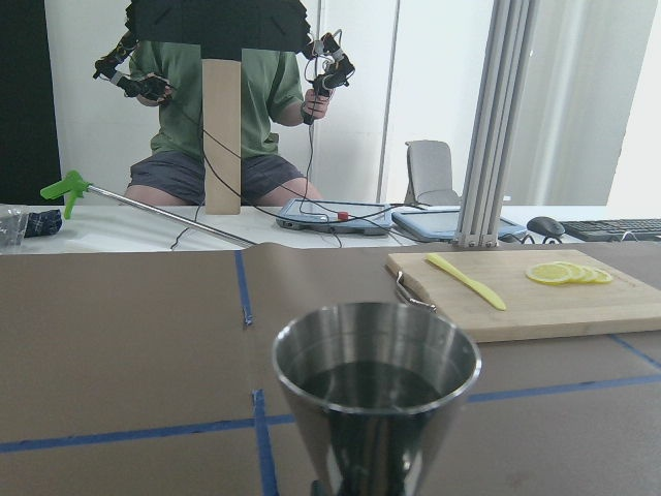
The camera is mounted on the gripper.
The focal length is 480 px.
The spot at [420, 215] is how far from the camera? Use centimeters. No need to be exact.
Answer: approximately 130 centimeters
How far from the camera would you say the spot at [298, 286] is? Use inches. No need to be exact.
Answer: approximately 24 inches
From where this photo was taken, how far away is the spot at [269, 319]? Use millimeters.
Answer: approximately 530 millimeters
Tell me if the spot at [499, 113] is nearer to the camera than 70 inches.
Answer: yes
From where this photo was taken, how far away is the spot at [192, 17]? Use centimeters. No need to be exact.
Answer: approximately 114 centimeters
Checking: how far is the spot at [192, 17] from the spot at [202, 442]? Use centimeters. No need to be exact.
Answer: approximately 108 centimeters
